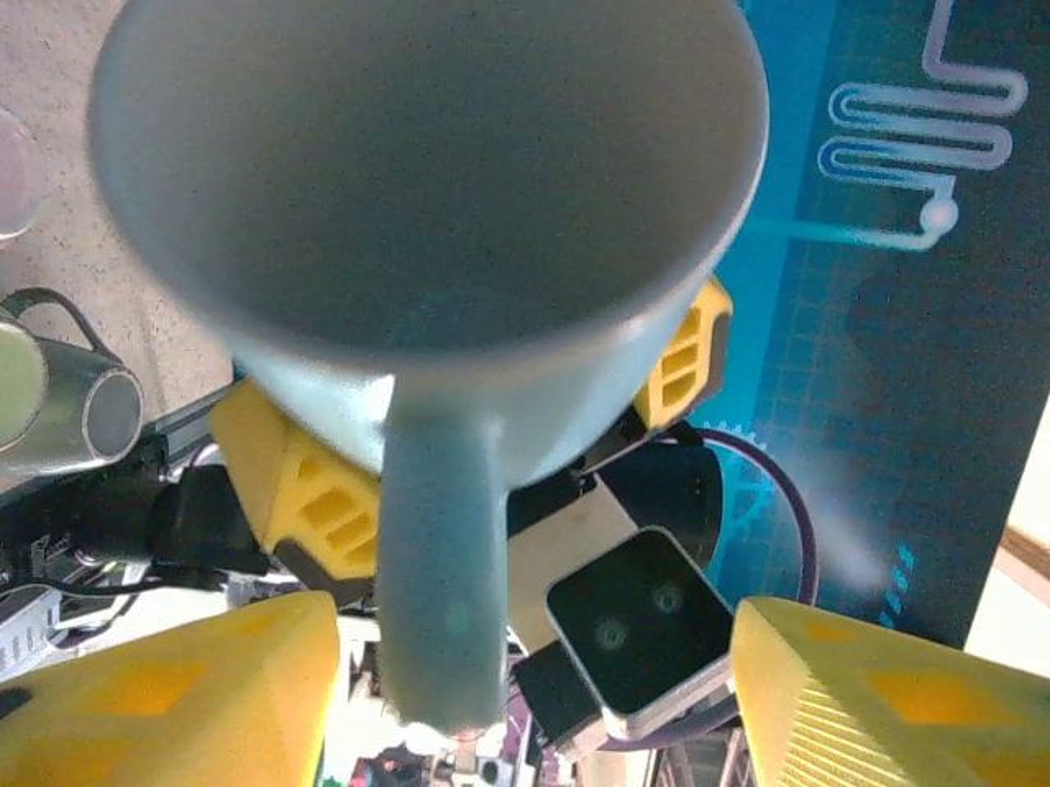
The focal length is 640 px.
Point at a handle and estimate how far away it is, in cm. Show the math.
Pixel: (443, 499)
Endpoints: (441, 417), (441, 730)
Size in pixels = 730 - 417 = 313 px
Actual size ≈ 3.7 cm
Depth = focal length × actual size / size in pixels = 640 × 3.7 / 313 = 7.6 cm
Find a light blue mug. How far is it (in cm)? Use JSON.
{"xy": [292, 138], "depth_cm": 10.6}
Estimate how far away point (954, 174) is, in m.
0.675
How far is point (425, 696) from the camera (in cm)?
7.3
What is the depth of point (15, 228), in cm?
26.6
